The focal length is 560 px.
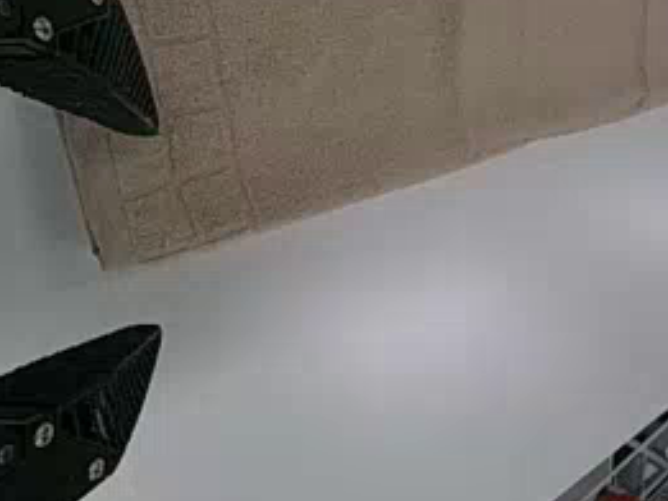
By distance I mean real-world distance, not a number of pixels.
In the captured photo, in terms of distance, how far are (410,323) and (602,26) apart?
0.249m

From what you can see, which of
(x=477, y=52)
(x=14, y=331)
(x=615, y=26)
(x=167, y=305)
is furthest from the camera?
(x=615, y=26)

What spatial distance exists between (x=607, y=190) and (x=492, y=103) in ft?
0.573

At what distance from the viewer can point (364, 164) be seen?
0.997 feet

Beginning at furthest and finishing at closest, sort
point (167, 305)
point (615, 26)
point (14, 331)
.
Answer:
1. point (615, 26)
2. point (167, 305)
3. point (14, 331)

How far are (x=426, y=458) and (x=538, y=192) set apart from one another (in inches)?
8.55

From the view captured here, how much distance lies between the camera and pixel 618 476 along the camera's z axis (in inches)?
79.74

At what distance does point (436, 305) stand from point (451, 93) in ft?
0.470

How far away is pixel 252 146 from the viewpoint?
0.267 metres

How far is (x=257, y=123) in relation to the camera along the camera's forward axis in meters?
0.265

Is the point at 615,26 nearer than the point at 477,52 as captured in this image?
No

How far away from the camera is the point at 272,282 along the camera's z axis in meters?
0.308

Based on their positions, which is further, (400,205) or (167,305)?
(400,205)

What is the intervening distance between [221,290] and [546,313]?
0.934 ft

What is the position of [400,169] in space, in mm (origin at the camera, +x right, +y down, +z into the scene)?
(39, -47, 317)

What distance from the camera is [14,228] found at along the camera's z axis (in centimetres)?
23.5

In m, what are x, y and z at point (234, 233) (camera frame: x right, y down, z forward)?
(-0.048, -0.008, 0.273)

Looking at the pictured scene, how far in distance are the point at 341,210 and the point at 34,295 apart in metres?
0.157

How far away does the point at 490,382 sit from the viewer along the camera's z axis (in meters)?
0.439

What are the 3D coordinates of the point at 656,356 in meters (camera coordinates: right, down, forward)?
(0.348, 0.115, 0.585)

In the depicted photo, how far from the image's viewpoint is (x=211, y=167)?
10.19 inches

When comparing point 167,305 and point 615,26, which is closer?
point 167,305

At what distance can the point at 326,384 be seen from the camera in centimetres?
35.0
